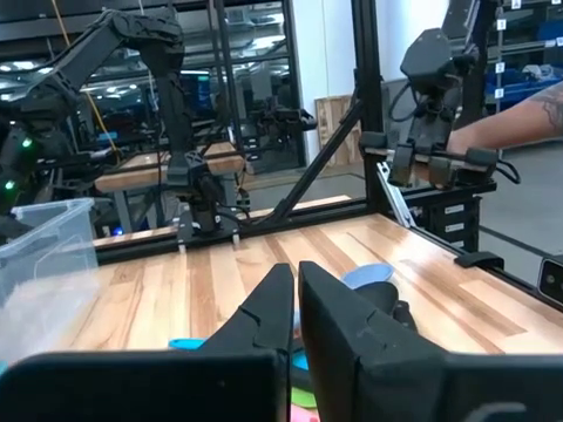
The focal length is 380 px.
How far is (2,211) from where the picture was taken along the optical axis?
467 millimetres

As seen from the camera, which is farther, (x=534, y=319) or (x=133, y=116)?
(x=133, y=116)

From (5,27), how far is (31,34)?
275mm

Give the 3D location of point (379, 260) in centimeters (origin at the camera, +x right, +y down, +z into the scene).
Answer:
(16.2, 8.3, 64.1)

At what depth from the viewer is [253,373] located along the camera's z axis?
0.035m

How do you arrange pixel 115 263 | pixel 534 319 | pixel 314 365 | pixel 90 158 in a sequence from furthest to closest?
pixel 90 158 > pixel 115 263 > pixel 534 319 > pixel 314 365

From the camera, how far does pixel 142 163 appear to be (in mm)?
2537

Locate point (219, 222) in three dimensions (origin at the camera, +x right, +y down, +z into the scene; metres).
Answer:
(-0.135, 0.024, 0.818)

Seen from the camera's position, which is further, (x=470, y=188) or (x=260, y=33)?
(x=260, y=33)

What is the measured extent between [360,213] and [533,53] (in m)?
5.329

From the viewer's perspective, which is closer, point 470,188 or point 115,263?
point 115,263

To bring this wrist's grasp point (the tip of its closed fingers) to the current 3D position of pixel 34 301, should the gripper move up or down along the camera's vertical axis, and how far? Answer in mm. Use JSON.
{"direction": "down", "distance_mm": 96}

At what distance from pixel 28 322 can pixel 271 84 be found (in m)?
4.745

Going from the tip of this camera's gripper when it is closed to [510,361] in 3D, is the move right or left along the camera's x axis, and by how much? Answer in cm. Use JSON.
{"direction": "right", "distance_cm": 1.7}

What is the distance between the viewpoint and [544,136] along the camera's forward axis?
20.52 inches

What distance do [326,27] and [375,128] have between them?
4.433m

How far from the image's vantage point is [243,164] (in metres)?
2.267

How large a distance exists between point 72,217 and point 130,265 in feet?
0.690

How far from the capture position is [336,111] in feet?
16.224

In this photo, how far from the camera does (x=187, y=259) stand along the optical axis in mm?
742

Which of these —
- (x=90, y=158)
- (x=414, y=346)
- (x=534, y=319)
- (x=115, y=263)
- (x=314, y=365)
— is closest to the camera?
(x=414, y=346)

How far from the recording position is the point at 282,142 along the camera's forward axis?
2.456 metres

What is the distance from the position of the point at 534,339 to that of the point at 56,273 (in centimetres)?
59.9

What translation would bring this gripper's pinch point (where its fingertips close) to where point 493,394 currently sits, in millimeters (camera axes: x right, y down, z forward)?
(16, -2, -72)

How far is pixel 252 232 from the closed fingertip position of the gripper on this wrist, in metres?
0.719

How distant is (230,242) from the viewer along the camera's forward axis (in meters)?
0.811

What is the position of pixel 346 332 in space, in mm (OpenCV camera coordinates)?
(11, 21, 67)
